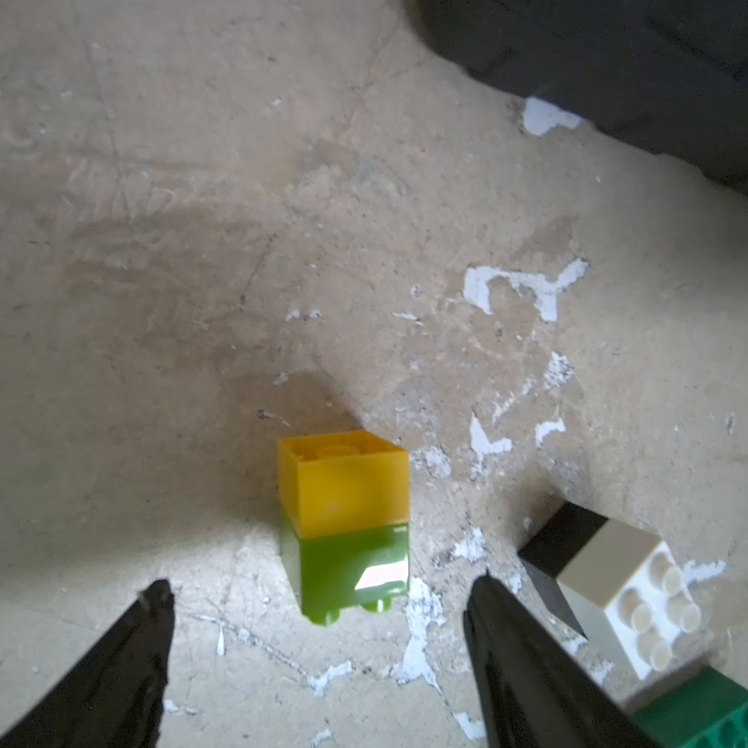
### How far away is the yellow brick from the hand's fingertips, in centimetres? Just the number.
2.8

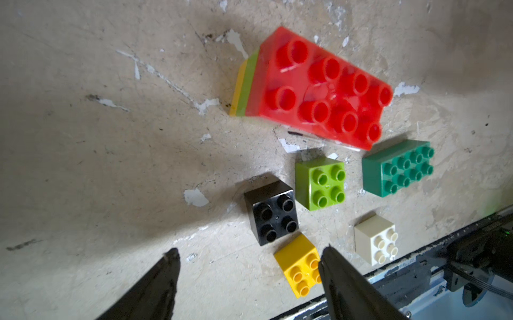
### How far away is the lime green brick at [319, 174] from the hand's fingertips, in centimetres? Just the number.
6.8

